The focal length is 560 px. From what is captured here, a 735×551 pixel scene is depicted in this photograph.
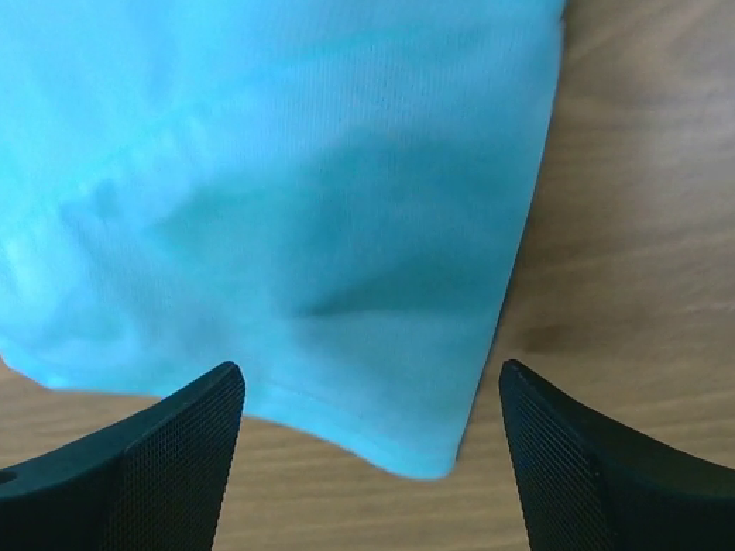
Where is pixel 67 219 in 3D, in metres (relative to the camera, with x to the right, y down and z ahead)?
(-0.090, -0.017, 0.169)

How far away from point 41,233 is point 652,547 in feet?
0.592

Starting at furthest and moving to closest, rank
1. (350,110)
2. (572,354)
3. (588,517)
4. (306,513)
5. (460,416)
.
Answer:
1. (306,513)
2. (460,416)
3. (572,354)
4. (350,110)
5. (588,517)

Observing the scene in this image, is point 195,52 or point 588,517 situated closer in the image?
point 588,517

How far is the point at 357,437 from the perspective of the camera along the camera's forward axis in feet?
0.613

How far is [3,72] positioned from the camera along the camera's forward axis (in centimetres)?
15.3

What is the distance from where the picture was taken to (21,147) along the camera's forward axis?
16.3 centimetres

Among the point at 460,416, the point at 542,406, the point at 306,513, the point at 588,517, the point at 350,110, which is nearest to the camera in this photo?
the point at 588,517

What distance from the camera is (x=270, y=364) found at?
0.588 ft

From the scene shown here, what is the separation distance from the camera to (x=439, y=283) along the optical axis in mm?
149

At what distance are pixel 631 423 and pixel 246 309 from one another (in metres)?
0.119

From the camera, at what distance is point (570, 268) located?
0.139 m

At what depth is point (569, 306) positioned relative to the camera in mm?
144

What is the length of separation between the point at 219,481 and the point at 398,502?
0.093 meters

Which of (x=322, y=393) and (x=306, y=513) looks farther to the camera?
(x=306, y=513)

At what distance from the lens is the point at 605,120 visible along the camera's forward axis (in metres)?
0.120

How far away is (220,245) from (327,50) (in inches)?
2.45

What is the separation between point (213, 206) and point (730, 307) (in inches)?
5.33

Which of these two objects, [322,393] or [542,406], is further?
[322,393]

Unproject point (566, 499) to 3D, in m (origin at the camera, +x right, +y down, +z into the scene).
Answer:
(0.035, 0.039, 0.094)

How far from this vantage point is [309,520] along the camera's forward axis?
0.721ft

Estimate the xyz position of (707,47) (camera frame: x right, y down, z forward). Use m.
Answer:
(0.068, -0.045, 0.108)

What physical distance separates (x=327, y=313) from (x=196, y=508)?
0.066 m
